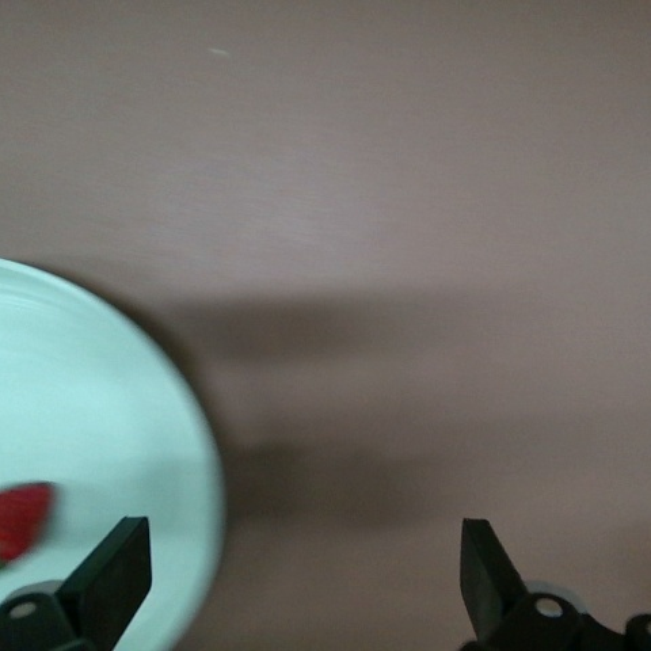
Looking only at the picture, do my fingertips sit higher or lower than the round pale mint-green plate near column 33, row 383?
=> lower
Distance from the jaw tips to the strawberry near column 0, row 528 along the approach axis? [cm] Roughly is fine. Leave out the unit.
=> 4
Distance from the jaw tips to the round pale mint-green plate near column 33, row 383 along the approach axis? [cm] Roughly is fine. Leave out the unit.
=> 6
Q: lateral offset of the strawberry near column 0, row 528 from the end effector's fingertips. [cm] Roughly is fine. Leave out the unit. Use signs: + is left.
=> 12
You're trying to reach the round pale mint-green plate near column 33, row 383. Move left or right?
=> left
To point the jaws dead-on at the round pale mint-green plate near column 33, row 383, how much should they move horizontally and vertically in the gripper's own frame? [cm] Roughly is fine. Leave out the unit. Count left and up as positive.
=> 12, 4
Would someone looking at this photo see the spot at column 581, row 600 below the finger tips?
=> yes
